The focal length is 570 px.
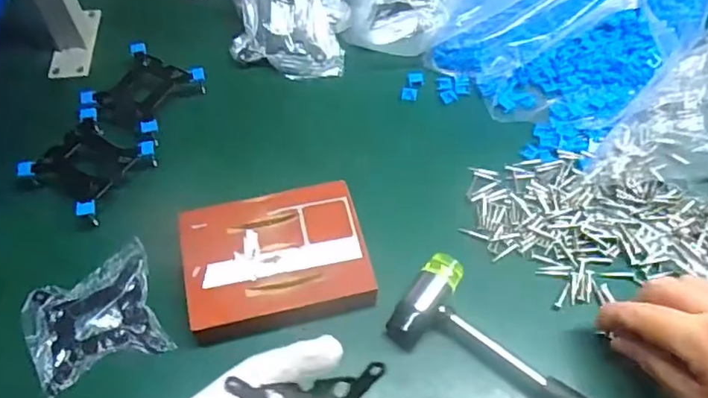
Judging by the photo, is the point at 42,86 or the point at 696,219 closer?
the point at 696,219

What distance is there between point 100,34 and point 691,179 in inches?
23.00

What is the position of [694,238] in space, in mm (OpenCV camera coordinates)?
(269, 31, 472)

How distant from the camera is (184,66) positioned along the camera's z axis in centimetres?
54.8

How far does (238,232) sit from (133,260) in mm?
94

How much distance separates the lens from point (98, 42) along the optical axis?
589 mm

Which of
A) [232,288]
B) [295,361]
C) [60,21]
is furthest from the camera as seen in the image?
[60,21]

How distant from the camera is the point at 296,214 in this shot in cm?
45.0

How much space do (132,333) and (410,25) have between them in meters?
0.392

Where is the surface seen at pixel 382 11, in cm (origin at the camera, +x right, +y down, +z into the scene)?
(2.8, -19.1, 58.6)

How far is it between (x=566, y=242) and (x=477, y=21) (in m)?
0.244

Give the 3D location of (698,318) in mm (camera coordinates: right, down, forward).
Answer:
(202, 71, 351)

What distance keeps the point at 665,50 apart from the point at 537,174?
195 mm

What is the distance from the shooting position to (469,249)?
468mm

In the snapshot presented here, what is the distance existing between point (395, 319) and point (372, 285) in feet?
0.095

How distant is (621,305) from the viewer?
387mm

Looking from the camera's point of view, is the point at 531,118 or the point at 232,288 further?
the point at 531,118

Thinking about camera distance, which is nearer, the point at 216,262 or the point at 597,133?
the point at 216,262

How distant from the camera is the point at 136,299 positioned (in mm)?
438

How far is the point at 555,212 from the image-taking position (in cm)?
48.4

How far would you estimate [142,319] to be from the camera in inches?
16.96

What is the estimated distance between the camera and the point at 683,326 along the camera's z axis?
0.354 m

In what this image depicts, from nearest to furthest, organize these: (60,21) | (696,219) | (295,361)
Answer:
(295,361), (696,219), (60,21)
